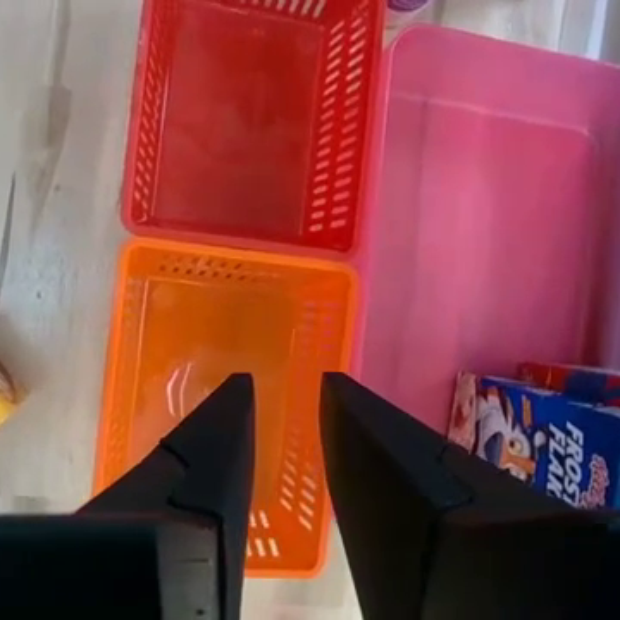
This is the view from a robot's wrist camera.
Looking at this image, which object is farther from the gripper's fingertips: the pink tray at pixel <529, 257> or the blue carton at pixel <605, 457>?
pink tray

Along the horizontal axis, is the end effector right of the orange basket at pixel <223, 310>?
yes

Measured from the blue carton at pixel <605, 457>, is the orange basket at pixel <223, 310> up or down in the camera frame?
up

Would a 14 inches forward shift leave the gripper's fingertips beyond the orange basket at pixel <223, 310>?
yes

